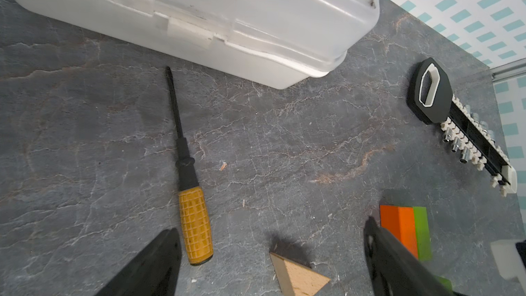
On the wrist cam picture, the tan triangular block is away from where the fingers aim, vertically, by thirteen centimetres down.
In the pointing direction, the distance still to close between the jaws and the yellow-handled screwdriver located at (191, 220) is seven centimetres.
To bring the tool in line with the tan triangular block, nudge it right.
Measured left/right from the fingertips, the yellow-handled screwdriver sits six centimetres to the left.
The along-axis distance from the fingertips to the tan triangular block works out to six centimetres.
